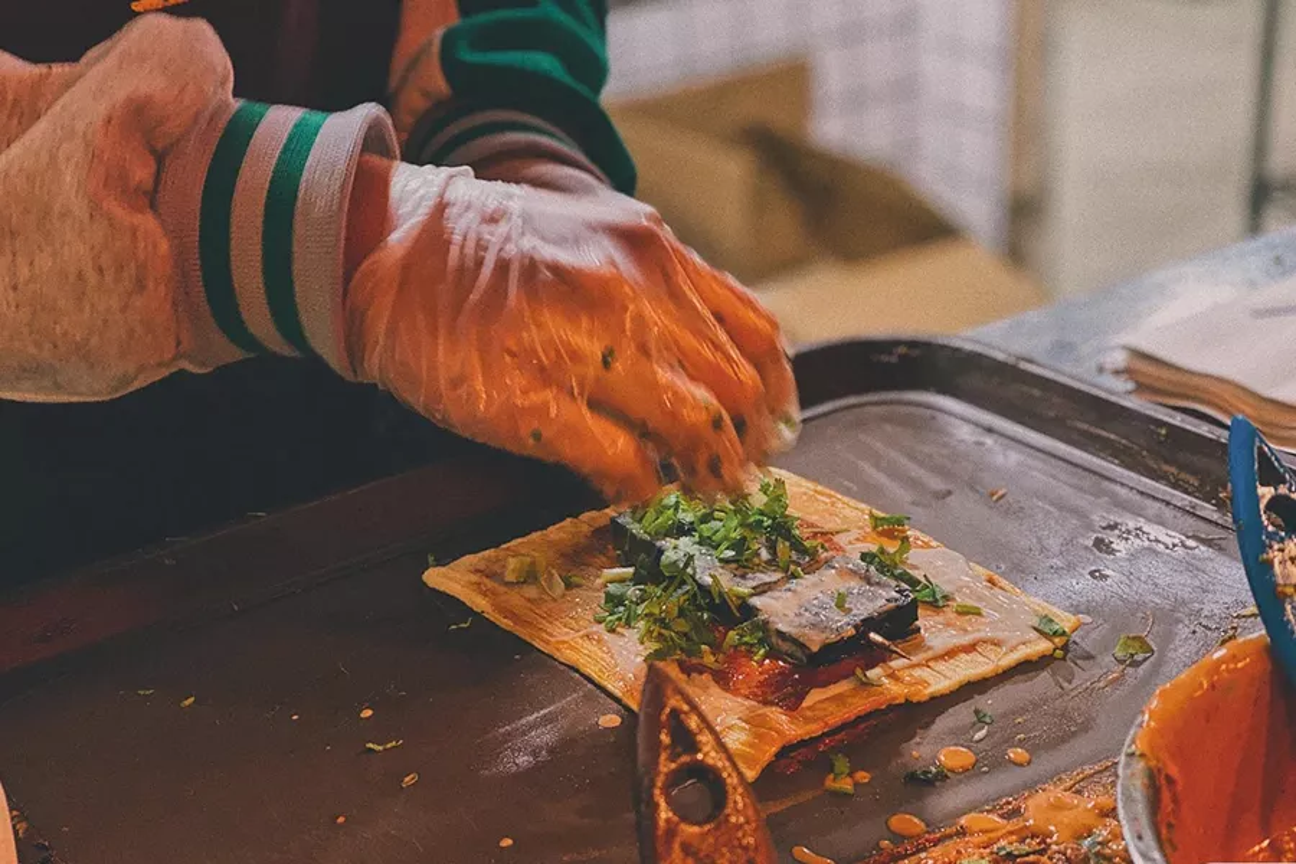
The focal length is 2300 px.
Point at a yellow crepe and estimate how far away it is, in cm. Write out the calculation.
Location: (729, 713)
Opposite edges: (424, 581), (1074, 627)
Apparent size = √((1074 − 424)² + (627 − 581)²) = 652 px
Real size ≈ 19.7 cm
Distance from the camera = focal length × real size / apparent size = 2300 × 19.7 / 652 = 69.5 cm
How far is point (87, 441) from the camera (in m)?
0.768
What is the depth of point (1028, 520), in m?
0.755
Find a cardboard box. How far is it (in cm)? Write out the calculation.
Location: (811, 215)
Opposite edges: (617, 107), (997, 318)
Apparent size = √((997 − 617)² + (318 − 107)²) = 435 px
Real size ≈ 28.6 cm
Distance from the camera = focal length × real size / apparent size = 2300 × 28.6 / 435 = 151.2 cm
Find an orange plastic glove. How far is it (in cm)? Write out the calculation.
Location: (565, 331)
Opposite edges: (353, 223), (794, 426)
Apparent size = √((794 − 353)² + (426 − 223)²) = 485 px
Real size ≈ 13.4 cm
Distance from the camera = focal length × real size / apparent size = 2300 × 13.4 / 485 = 63.5 cm
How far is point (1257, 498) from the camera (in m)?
0.585
